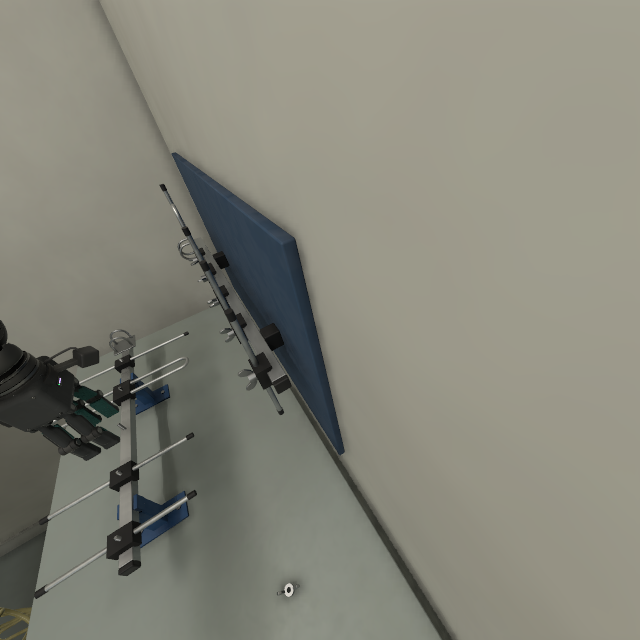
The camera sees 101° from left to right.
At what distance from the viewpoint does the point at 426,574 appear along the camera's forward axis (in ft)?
1.08

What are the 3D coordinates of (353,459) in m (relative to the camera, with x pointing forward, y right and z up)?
(0.417, 0.053, -0.221)

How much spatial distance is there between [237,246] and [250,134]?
21.3 centimetres

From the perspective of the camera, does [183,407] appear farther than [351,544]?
Yes

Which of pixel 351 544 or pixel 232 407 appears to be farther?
pixel 232 407

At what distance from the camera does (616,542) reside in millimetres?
75

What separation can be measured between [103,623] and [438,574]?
0.54m

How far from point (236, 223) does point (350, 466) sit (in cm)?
44.9

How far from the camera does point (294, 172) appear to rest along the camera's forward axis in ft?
0.47

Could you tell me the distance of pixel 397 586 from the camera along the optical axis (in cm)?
40.0

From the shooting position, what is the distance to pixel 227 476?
0.55 meters

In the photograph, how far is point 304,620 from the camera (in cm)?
39.0

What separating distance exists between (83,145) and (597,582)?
1.07 m

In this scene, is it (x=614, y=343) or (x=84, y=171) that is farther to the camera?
(x=84, y=171)

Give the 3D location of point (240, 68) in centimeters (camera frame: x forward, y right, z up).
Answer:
(14.3, -4.3, 13.7)

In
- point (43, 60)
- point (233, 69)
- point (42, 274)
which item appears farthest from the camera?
point (42, 274)

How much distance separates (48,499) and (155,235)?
4.438 feet

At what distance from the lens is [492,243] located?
2.63 inches

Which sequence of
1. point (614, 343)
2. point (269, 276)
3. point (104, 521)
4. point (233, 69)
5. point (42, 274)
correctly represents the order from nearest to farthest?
point (614, 343) → point (233, 69) → point (269, 276) → point (104, 521) → point (42, 274)

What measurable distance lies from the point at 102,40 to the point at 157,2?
665 millimetres

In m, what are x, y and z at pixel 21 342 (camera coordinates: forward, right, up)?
(0.841, -0.955, -0.072)

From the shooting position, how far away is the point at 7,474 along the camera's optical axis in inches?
41.26

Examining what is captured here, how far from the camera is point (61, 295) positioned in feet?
2.72
